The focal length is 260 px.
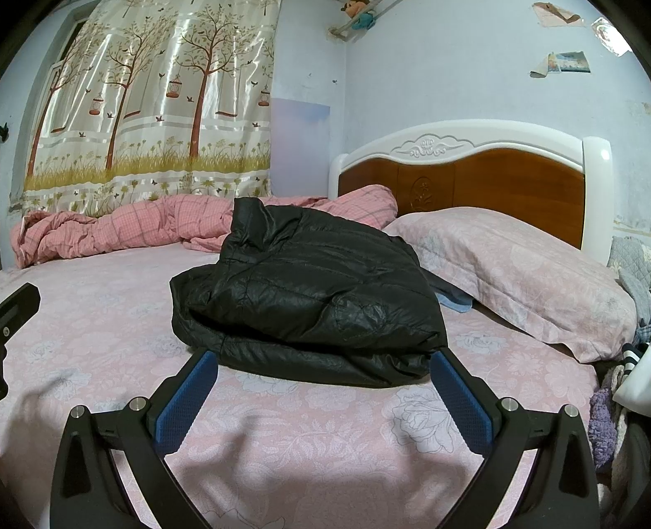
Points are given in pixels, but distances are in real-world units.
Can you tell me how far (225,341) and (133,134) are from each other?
1.29 metres

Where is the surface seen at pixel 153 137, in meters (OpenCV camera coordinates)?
(-0.828, -0.626, 0.909)

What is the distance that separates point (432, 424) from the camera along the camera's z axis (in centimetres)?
15.6

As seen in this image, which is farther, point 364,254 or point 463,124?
point 463,124

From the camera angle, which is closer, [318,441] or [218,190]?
[318,441]

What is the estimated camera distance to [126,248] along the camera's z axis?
80.0cm

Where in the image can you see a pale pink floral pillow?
(519,270)

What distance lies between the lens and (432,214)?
0.53m

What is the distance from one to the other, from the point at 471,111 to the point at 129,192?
5.086 feet

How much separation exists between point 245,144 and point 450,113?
1028mm

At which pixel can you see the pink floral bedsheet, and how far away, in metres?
(325, 410), 0.181 metres

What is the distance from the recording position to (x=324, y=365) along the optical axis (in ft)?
0.69

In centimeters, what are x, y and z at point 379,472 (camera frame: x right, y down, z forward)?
(3.4, 13.1, 11.8)

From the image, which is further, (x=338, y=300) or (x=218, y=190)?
(x=218, y=190)

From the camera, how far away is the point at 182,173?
1083mm

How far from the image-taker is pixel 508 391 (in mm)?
170

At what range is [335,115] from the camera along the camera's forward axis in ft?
4.87

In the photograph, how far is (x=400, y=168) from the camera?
41.59 inches

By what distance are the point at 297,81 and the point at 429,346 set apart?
168.9 cm
